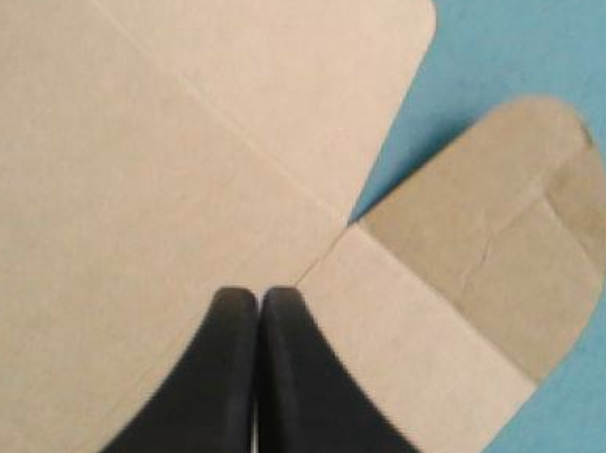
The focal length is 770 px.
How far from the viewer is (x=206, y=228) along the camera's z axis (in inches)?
12.29

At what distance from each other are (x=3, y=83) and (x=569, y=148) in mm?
235

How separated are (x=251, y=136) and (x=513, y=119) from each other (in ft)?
0.363

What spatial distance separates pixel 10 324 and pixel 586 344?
0.233 m

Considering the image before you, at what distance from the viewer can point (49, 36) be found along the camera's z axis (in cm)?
30.1

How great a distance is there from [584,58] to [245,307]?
27.0 centimetres

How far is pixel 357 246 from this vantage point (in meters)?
0.321

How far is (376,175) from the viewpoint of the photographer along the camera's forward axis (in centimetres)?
32.2

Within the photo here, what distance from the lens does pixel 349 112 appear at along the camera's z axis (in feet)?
1.047

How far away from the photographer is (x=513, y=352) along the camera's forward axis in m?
0.331

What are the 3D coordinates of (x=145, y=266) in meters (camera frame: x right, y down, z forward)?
(-0.063, 0.016, 0.309)

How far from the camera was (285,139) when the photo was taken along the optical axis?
1.036ft

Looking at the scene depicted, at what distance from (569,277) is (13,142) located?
23.4 centimetres

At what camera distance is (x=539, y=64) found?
330 mm

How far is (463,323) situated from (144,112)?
0.513 feet

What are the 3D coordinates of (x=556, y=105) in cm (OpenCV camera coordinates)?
(10.7, -5.2, 33.1)

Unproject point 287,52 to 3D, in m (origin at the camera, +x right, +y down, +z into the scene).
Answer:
(-0.006, -0.072, 0.315)

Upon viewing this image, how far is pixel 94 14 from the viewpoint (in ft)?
0.995
